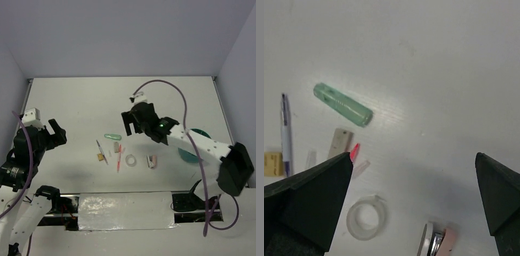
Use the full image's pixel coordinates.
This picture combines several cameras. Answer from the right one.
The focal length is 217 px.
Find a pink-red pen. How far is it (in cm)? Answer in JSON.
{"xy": [355, 153], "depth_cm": 29.7}
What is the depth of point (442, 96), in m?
0.302
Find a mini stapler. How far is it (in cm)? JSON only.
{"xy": [436, 245], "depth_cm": 27.9}
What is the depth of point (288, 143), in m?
0.294
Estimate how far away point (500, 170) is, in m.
0.107
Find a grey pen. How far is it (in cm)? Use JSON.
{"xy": [285, 139], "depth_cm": 29.3}
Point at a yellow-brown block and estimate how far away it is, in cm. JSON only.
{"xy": [273, 164], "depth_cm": 28.6}
